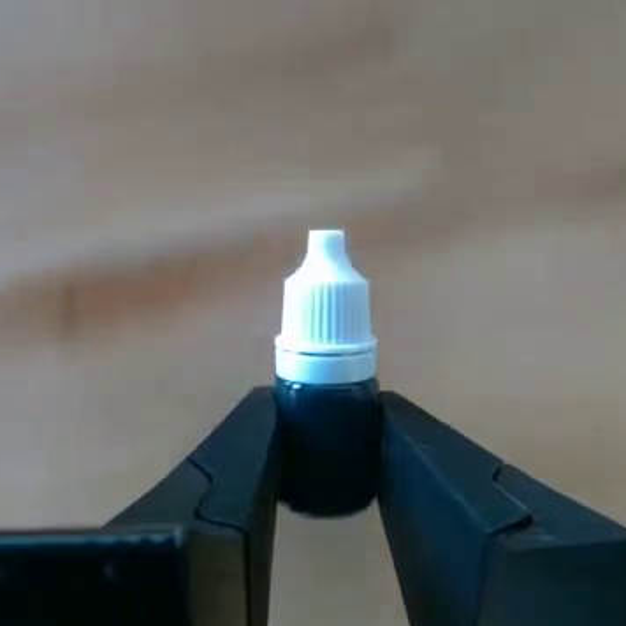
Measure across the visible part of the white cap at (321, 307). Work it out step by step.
Actual size ≈ 1.5 cm
Edge pixels: (283, 307), (368, 307)
Size in the image = 368 - 283 = 85 px
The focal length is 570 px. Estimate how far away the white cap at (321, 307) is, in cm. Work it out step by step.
Depth = focal length * actual size / size in the image = 570 * 1.5 / 85 = 10.1 cm
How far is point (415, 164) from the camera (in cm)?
12.0
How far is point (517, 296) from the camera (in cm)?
12.1
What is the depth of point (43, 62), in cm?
12.1
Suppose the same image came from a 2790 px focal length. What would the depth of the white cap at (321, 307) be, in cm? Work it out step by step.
Depth = focal length * actual size / size in the image = 2790 * 1.5 / 85 = 49.2 cm
